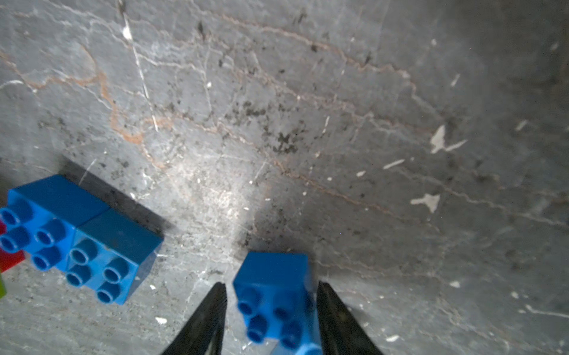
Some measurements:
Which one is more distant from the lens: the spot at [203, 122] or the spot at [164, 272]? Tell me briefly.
The spot at [164, 272] is farther.
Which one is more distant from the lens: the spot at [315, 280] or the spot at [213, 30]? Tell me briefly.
The spot at [315, 280] is farther.
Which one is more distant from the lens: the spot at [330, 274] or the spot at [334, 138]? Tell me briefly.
The spot at [330, 274] is farther.
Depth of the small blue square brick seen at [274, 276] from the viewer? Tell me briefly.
About 87 millimetres from the camera.
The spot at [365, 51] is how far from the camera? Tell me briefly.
Looks like 71 millimetres.
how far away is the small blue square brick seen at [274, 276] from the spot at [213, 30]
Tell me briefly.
~95 millimetres
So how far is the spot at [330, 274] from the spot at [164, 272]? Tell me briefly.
They're about 96 millimetres apart.
